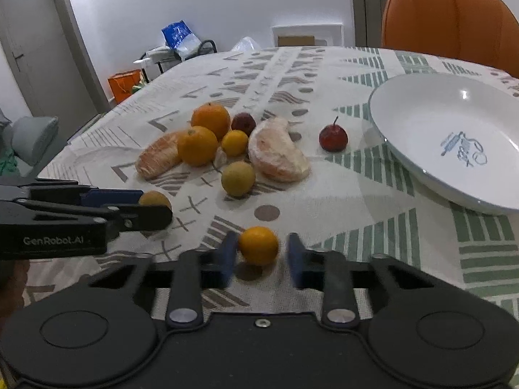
### Turning the camera which way, right or left, would succeed in moving the empty white bowl at (417, 109) toward the centre of the frame?
right

### Which side of the empty white bowl at (417, 109) would you tap to send it away from the middle of the picture, right or left?
left

